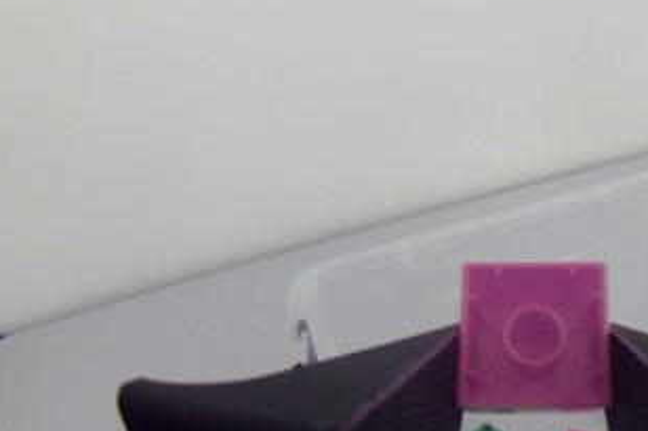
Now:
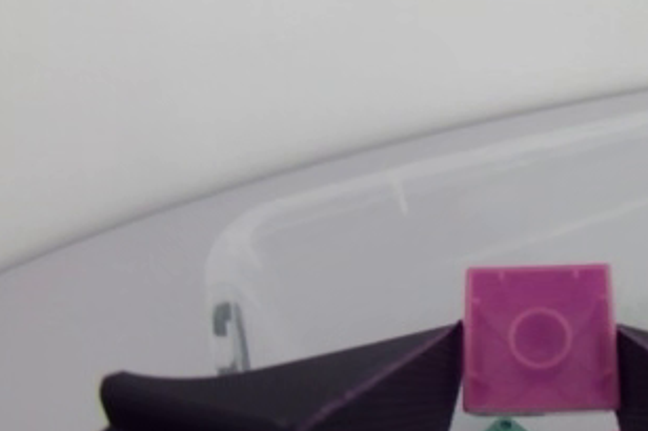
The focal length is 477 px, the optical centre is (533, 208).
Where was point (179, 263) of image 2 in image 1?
[212, 321]
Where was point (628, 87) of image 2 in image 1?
[587, 162]
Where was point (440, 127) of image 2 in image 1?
[426, 206]
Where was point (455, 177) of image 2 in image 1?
[442, 244]
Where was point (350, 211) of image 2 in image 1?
[376, 266]
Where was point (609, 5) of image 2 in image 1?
[565, 93]
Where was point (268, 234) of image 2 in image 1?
[324, 281]
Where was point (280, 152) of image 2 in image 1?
[292, 229]
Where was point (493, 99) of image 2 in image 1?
[470, 181]
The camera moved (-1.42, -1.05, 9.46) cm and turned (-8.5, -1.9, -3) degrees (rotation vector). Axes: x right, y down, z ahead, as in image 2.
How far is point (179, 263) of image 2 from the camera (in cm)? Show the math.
In image 1: (212, 321)
Lens distortion: too large to triangulate
Depth ≈ 33.7 cm
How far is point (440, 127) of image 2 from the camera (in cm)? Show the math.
In image 1: (426, 206)
Lens distortion: small
Without the rotation = (426, 206) rotated by (8.5, 1.9, 3) degrees = (443, 130)
Shift in x = 443 − 440 = 3 px, too small to triangulate
Depth ≈ 53.4 cm
